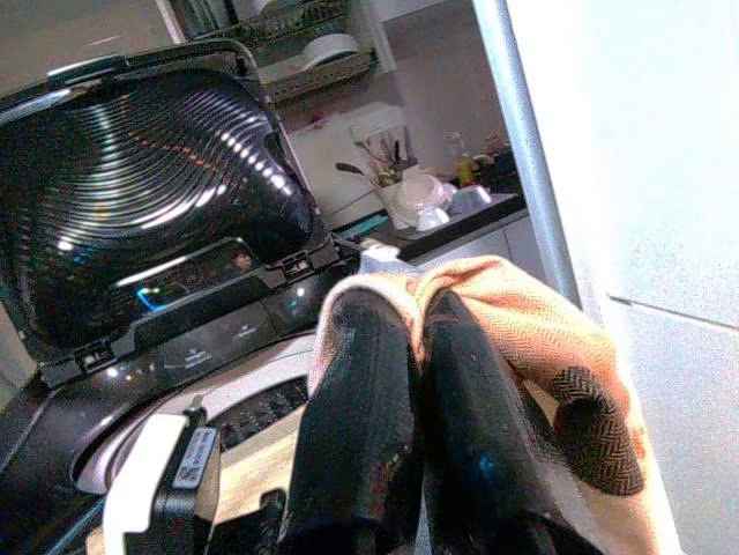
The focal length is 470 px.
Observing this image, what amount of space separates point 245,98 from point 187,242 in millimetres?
247

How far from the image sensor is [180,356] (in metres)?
0.761

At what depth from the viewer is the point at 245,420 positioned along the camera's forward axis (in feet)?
2.814

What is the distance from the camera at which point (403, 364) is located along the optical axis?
0.069 meters

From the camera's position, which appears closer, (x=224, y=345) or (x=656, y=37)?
(x=656, y=37)

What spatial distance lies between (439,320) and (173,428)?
0.136 metres

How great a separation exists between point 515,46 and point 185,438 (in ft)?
1.094

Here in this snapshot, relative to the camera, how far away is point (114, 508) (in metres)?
0.148

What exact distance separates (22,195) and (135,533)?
0.687 metres

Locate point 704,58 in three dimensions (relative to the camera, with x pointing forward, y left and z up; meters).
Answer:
(0.241, -0.173, 0.110)

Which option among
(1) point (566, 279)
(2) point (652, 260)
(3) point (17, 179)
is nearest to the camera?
(2) point (652, 260)

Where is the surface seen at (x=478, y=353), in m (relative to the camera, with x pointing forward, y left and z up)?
(0.072, -0.017, -0.013)

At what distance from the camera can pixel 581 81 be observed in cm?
31.5

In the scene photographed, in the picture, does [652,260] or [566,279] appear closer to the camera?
[652,260]

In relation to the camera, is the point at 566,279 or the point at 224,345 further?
the point at 224,345

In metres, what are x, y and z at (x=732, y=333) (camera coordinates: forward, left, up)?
(0.285, -0.222, -0.038)

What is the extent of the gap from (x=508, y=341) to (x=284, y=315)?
0.707 metres

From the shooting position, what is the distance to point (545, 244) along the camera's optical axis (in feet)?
1.327

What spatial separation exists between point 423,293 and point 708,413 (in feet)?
1.101

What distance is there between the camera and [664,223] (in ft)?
0.979

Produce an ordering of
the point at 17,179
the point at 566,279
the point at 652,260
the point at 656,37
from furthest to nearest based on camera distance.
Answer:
the point at 17,179
the point at 566,279
the point at 652,260
the point at 656,37

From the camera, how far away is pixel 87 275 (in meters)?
0.677

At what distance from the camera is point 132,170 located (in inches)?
27.06
